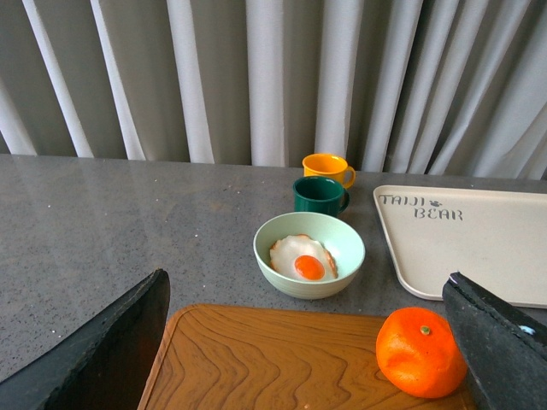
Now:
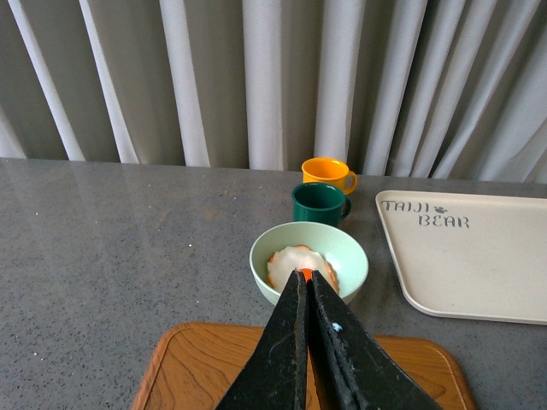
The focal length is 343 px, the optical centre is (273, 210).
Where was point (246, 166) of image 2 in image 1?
[249, 163]
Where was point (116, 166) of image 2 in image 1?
[124, 162]
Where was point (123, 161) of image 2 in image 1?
[130, 158]
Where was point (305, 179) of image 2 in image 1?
[306, 173]
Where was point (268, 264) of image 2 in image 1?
[271, 251]
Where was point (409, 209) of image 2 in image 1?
[406, 203]
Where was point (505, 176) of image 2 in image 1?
[499, 172]
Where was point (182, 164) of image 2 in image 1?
[187, 160]
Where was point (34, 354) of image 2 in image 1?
[52, 331]
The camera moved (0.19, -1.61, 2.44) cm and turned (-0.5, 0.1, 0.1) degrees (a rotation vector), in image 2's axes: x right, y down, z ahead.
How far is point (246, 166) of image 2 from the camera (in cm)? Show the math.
Match in image 1: (249, 163)
Lens distortion: small
With the camera's turn undone = (249, 163) rotated by (0.5, -0.1, -0.1) degrees = (248, 160)
Parallax in y = 160 - 166 = -6 px, too small to triangulate
Depth by eye: about 71.7 cm
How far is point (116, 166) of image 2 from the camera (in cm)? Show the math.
Match in image 1: (124, 162)
Lens distortion: small
With the camera's turn undone = (124, 162) rotated by (0.5, -0.1, -0.1) degrees = (123, 159)
Parallax in x = 123 - 116 = 7 px, too small to triangulate
Depth by eye: about 69.0 cm
